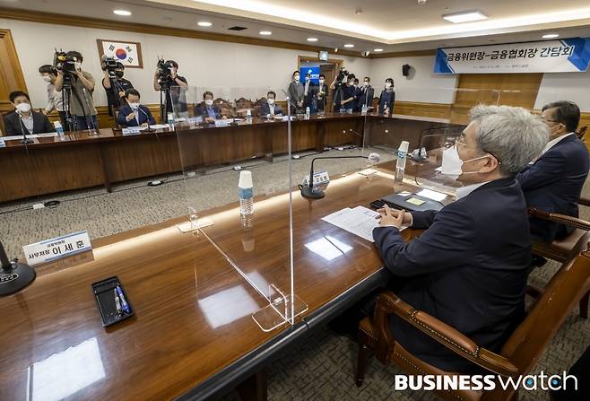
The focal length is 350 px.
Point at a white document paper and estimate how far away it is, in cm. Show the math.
Location: (355, 221)
Edges: (324, 217), (377, 225)
Apparent span = sqrt((377 - 324)^2 + (225 - 217)^2) = 54 px
Real span ≈ 22.4 cm
Depth = focal length * real span / apparent span = 350 * 22.4 / 54 = 145.2 cm
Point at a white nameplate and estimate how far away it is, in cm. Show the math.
Location: (56, 248)
Edges: (25, 256), (90, 239)
Apparent span = sqrt((90 - 25)^2 + (256 - 239)^2) = 67 px
Real span ≈ 22.0 cm
Depth = focal length * real span / apparent span = 350 * 22.0 / 67 = 114.9 cm
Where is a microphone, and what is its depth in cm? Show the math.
Location: (310, 182)
Edges: (301, 190), (378, 153)
Apparent span = sqrt((378 - 301)^2 + (190 - 153)^2) = 85 px
Real span ≈ 41.2 cm
Depth = focal length * real span / apparent span = 350 * 41.2 / 85 = 169.6 cm
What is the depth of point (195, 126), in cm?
136.1
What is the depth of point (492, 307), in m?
1.06
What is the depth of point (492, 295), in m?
1.06
